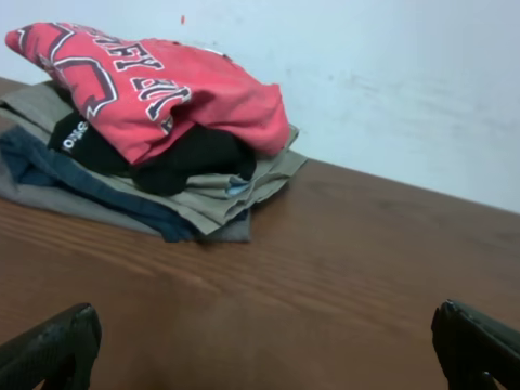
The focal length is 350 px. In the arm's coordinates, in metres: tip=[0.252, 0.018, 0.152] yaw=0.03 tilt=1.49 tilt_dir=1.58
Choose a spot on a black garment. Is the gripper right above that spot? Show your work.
Black garment: at (208, 151)
Where the gripper would land: below the picture
Gap right in the picture ≈ -0.040 m
Gap up in the picture ≈ 0.258 m
Picture right, in the arm's axes = (cos(yaw), sin(yaw)) = (cos(0.03), sin(0.03)) = (1.000, 0.030)
Picture up, in the arm's axes = (-sin(yaw), cos(yaw)) = (-0.030, 1.000)
Move = gap right × picture right + gap up × picture up = -0.040 × (1.000, 0.030) + 0.258 × (-0.030, 1.000) = (-0.048, 0.257) m
Target = tip + move = (0.252, 0.018) + (-0.048, 0.257) = (0.204, 0.275) m
Length of the move = √((-0.048)² + 0.257²) = 0.261 m
Lined up (within 0.02 m)? 0.261 ≥ 0.02, so no
